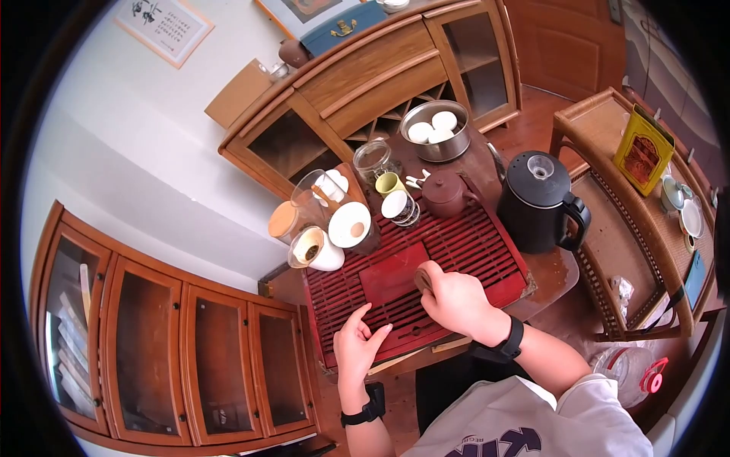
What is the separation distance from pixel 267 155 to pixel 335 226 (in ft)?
3.415

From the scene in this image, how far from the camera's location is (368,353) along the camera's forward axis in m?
0.354

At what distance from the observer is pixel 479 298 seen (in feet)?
0.950

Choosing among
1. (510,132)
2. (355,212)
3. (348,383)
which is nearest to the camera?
(348,383)

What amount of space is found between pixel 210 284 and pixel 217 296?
6.7cm

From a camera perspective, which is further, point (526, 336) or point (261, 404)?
point (261, 404)

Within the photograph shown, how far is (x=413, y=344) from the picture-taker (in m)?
0.366

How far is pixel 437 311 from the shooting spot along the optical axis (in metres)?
0.305

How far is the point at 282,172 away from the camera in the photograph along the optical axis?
110.3 cm

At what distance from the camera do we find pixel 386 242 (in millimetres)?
458

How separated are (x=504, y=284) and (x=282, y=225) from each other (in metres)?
0.491

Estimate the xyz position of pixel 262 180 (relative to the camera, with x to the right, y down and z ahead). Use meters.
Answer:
(-0.545, -0.319, 1.006)

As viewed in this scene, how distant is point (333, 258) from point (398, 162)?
29.5cm

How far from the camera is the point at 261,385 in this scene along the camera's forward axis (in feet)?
2.879

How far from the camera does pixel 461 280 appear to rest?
30.1 cm

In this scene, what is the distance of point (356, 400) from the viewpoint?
323 mm

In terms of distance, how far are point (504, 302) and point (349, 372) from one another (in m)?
0.271

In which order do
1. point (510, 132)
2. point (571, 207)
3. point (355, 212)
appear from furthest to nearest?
1. point (510, 132)
2. point (355, 212)
3. point (571, 207)

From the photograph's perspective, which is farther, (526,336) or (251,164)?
(251,164)

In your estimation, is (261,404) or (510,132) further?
(510,132)

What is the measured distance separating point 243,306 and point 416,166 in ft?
3.294

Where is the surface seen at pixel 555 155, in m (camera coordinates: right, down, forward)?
(0.543, -0.274, 0.511)

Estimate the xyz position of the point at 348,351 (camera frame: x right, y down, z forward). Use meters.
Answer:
(-0.045, 0.171, 0.352)
